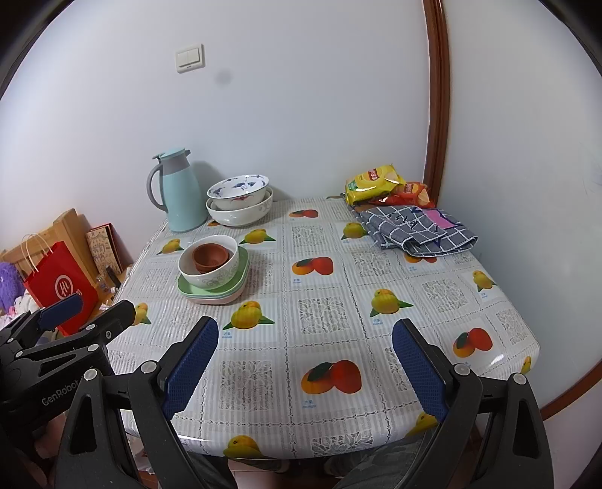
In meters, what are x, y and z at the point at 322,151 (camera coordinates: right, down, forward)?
(0.053, -0.334, 0.686)

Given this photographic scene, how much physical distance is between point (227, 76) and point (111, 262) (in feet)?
2.675

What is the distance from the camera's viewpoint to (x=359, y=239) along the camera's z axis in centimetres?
54.8

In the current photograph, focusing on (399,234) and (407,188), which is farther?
(407,188)

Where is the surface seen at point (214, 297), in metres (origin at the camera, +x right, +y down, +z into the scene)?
(-0.157, 0.070, 0.374)

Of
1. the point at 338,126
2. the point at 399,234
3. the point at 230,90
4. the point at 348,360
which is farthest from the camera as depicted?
the point at 338,126

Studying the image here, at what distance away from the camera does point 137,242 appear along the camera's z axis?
75.7 cm

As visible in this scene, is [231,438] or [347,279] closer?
[231,438]

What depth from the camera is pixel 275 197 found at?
29.76 inches

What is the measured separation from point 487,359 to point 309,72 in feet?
2.661

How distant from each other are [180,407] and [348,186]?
676mm

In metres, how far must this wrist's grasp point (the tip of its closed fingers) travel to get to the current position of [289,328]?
0.244

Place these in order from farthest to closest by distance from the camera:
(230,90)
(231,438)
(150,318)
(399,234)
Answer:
(230,90), (399,234), (150,318), (231,438)

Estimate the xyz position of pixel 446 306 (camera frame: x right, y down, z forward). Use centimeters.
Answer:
(26.0, 9.2, 36.7)

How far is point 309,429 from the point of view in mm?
230

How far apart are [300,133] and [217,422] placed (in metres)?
0.732

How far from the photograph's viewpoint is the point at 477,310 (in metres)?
0.344

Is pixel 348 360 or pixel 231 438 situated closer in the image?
pixel 231 438

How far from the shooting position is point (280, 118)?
1.991 ft

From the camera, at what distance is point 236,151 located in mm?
645

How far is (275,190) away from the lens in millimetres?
743

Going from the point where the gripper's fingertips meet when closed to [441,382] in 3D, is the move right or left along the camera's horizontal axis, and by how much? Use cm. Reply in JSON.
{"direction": "right", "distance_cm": 4.8}

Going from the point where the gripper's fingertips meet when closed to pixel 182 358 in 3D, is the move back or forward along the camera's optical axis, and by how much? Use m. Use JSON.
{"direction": "back", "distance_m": 0.054}

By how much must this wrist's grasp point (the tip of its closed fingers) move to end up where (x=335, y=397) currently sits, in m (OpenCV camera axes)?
(0.038, 0.150, 0.135)

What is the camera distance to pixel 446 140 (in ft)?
2.071

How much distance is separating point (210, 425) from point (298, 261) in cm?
35.1
